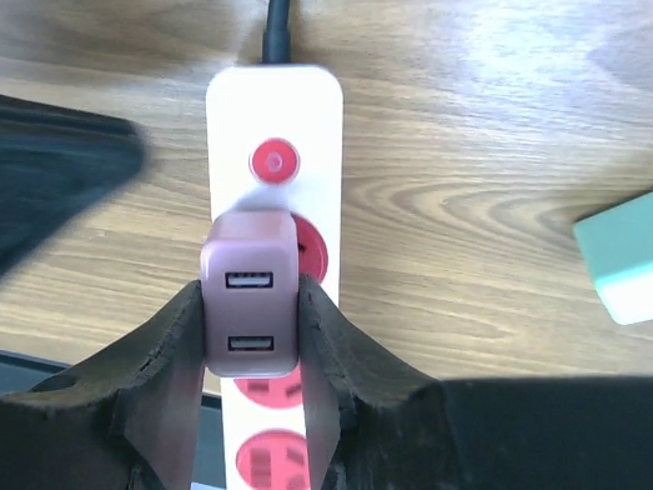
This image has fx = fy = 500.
### Trimming the image upward from its lower edge, which of the pale-green adapter or the beige socket is the last to be trimmed off?
[A] the pale-green adapter [B] the beige socket
B

### If the dusty-pink plug is towed to the left on screen, is it being pulled toward the pale-green adapter?
[A] yes [B] no
B

### Does a rightward nudge carry the pale-green adapter away from the centre or toward the centre of the image?
[A] away from the centre [B] toward the centre
A

